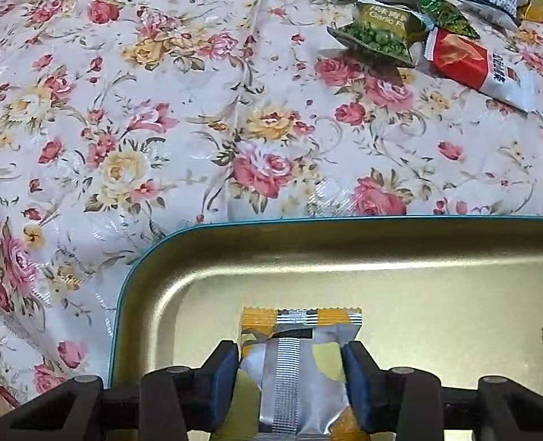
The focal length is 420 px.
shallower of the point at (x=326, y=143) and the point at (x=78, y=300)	The point at (x=78, y=300)
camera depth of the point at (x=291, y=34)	251 mm
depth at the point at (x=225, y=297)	198 mm
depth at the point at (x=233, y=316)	194 mm
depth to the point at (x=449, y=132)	220 mm
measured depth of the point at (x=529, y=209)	192 mm
